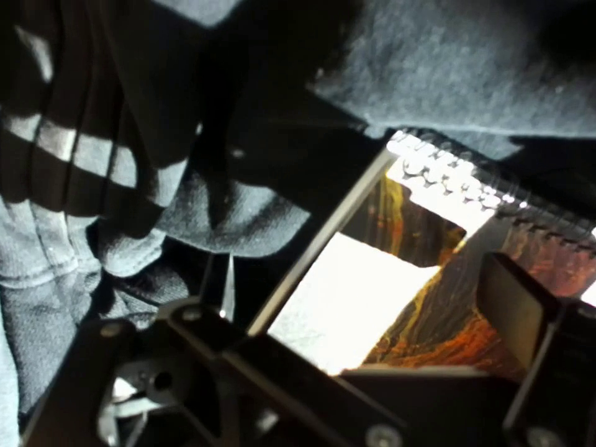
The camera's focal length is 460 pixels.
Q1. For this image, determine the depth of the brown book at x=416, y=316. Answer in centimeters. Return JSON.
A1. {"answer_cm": 20.5}

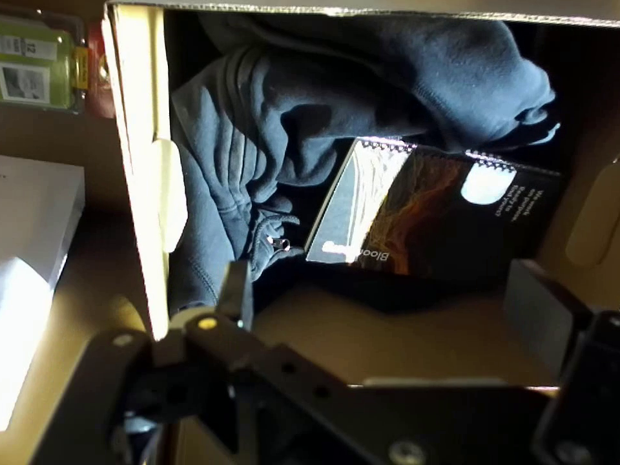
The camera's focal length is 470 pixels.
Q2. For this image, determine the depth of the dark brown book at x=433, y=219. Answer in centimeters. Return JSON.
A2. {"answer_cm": 49.5}

